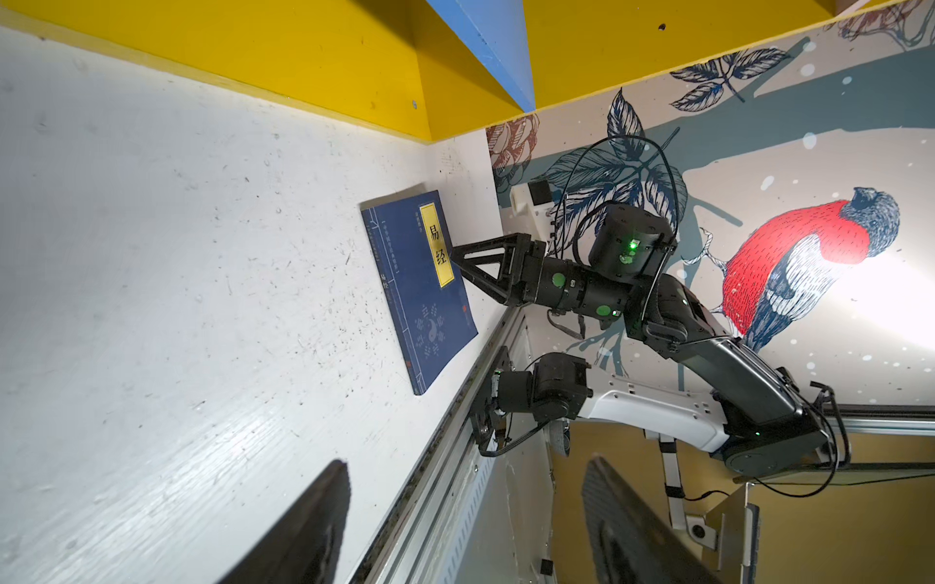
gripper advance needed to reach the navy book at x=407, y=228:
0.275 m
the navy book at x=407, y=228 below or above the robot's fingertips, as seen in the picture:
above
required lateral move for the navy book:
left
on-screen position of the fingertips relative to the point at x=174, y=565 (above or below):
above
